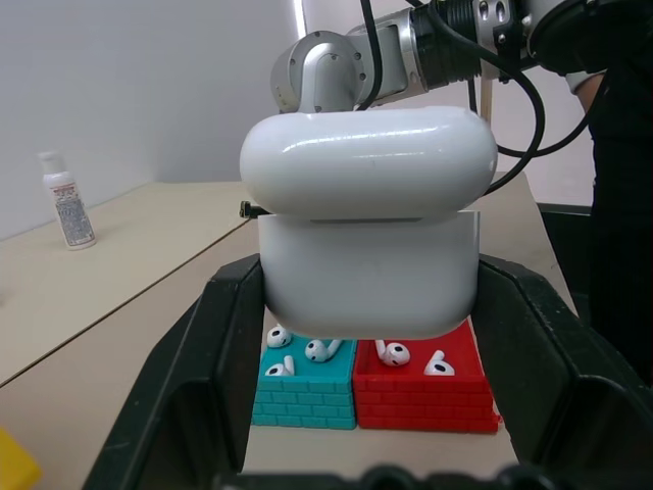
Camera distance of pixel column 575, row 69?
25.8 cm
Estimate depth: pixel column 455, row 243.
8.4 cm
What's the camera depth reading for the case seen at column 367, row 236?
8.7 cm
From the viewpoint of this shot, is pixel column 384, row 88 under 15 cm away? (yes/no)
No
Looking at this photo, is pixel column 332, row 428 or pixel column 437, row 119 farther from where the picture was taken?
Pixel column 332, row 428
